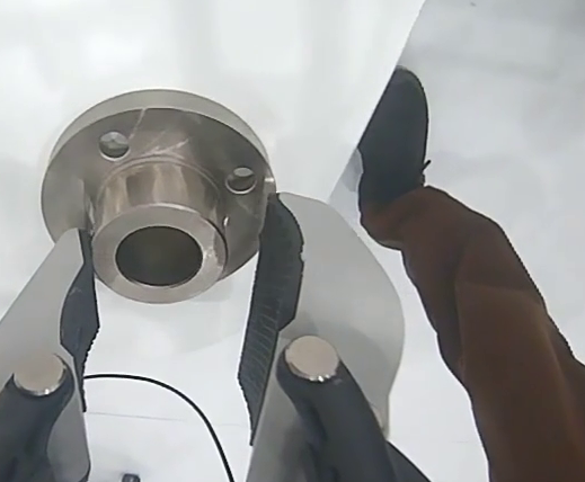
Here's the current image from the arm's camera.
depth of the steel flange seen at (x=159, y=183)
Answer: 113mm
